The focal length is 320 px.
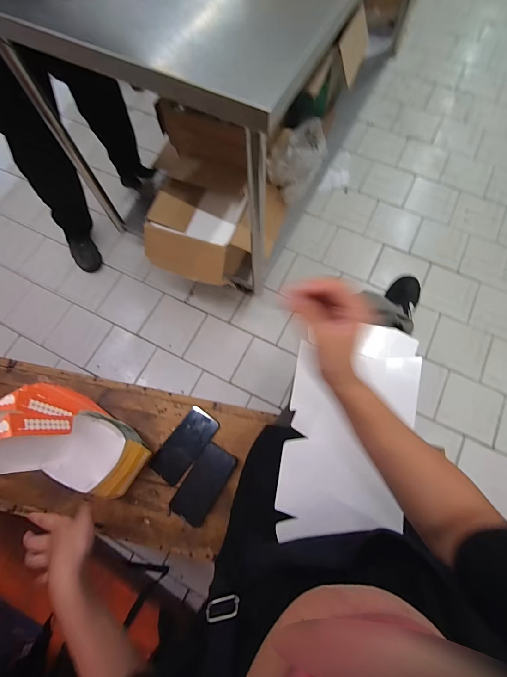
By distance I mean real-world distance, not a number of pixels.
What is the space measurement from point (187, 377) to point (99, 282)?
0.566 metres

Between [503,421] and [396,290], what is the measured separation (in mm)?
644

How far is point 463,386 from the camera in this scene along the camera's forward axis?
3.802 ft

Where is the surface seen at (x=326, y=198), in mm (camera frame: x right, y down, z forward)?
(323, -617, 1415)

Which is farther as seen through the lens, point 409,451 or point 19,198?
point 19,198

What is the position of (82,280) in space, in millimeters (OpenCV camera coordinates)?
(-719, -242, 1347)

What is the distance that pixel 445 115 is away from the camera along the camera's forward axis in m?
1.626

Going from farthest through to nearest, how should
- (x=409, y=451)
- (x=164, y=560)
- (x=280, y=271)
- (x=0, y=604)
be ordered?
(x=280, y=271), (x=164, y=560), (x=0, y=604), (x=409, y=451)

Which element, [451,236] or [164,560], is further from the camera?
[451,236]

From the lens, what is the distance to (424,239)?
136.7cm

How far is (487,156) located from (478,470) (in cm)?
142.8

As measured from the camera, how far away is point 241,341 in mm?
1216

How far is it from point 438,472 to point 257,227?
650 mm

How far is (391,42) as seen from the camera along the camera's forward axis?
1518 millimetres

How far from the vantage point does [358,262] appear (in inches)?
52.46

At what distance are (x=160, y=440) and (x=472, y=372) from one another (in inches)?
43.90

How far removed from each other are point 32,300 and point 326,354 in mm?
1426

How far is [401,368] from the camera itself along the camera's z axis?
0.471 m

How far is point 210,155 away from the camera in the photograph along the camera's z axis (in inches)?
42.05

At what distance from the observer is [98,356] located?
1.249 m

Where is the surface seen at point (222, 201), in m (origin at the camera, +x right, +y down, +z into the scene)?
(-0.100, -0.444, 1.039)

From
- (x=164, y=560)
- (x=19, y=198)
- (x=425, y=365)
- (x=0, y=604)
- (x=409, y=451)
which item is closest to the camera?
(x=409, y=451)
